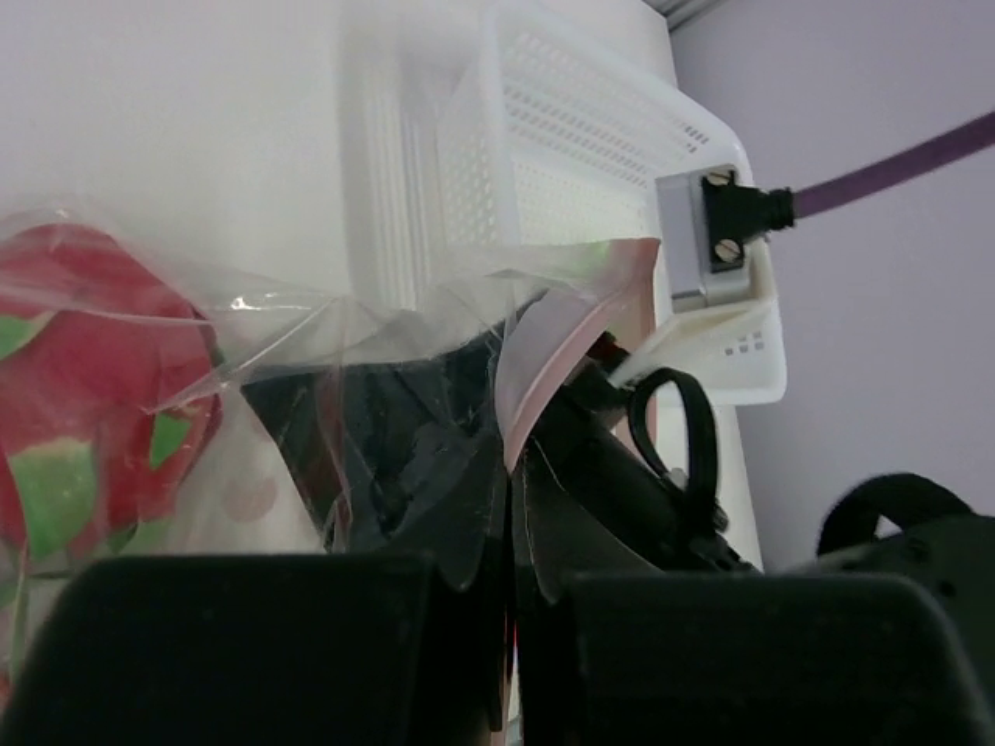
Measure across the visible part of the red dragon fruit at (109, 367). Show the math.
True size ≈ 14.3 cm
Opposite edges: (109, 237), (109, 540)
Size in pixels = 540 - 237 = 303 px
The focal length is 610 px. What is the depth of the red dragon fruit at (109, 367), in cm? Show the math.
Distance from the camera = focal length × true size / size in pixels = 610 × 14.3 / 303 = 28.8 cm
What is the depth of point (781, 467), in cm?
70.7
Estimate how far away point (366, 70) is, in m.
0.42
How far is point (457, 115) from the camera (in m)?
0.42
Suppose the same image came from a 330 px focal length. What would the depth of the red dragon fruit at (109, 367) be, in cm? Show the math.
Distance from the camera = focal length × true size / size in pixels = 330 × 14.3 / 303 = 15.6 cm
